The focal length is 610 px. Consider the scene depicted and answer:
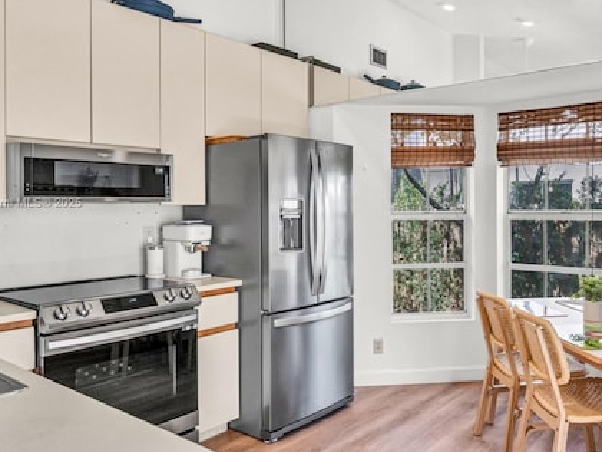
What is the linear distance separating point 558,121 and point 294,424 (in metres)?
2.72

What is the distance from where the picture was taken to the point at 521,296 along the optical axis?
4.59 meters

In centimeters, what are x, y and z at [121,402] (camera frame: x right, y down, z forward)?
(-84, 83, 303)

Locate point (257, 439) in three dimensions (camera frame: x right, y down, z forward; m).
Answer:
(-0.24, 1.21, 3.56)

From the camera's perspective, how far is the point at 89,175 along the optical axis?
3.13 meters

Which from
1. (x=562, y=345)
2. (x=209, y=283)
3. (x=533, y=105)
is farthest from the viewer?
(x=533, y=105)

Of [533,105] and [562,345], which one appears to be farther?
[533,105]

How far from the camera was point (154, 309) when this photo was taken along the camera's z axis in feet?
10.2

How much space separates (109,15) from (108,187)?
875 mm

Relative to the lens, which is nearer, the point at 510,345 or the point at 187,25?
the point at 510,345

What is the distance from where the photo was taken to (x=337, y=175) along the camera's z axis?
392cm

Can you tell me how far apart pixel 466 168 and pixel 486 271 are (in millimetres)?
815

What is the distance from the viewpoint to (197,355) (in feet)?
11.0

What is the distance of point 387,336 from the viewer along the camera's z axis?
4555 millimetres

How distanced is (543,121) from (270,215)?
86.5 inches

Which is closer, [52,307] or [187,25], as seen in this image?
[52,307]

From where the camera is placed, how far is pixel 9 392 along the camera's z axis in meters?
1.55

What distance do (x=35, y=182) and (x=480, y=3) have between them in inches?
105

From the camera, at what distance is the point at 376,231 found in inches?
178

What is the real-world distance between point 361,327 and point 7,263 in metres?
2.39

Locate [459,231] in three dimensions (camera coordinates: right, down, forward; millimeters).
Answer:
(1236, 45, 4688)

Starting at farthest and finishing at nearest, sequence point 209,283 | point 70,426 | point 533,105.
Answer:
point 533,105, point 209,283, point 70,426

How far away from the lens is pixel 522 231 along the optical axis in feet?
14.9
